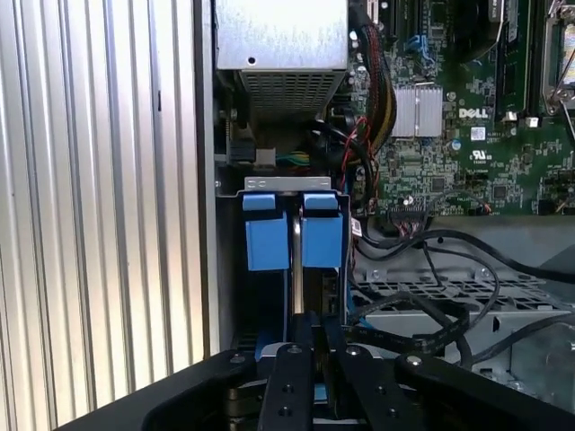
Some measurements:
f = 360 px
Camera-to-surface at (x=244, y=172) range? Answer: Around 21.8 centimeters.
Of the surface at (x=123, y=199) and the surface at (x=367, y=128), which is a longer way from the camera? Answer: The surface at (x=123, y=199).
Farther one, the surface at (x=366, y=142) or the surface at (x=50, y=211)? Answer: The surface at (x=50, y=211).
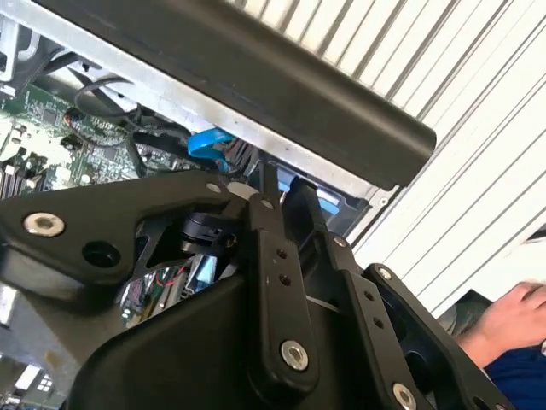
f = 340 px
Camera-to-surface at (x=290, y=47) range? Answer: Around 15.4 centimeters.
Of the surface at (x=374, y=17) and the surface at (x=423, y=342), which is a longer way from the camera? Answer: The surface at (x=374, y=17).
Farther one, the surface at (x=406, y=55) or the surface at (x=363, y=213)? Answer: The surface at (x=406, y=55).
